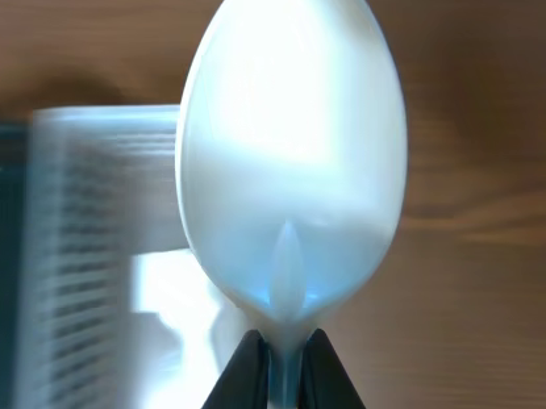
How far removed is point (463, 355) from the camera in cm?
30.4

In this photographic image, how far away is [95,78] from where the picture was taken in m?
0.355

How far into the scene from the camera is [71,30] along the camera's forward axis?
361mm

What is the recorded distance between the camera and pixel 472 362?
30.3cm

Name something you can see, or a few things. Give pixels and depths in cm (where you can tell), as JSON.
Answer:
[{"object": "white basket", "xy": [90, 261], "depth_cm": 31.7}, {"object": "white spoon", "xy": [292, 155]}]

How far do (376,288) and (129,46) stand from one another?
0.908ft

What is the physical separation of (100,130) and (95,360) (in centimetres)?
17.3

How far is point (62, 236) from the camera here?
285mm

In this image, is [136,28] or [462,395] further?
[136,28]

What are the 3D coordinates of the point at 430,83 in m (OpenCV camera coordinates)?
(0.120, -0.092, 0.322)

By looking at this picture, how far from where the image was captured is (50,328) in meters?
0.273

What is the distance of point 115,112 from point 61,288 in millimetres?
122

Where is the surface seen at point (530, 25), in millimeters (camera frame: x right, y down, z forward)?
(195, -135, 316)

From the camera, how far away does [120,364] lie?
0.332 metres

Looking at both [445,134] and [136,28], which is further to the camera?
[136,28]

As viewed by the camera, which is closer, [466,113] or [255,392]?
[255,392]

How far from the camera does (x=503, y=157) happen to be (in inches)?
12.24

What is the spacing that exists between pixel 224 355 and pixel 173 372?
4.2cm
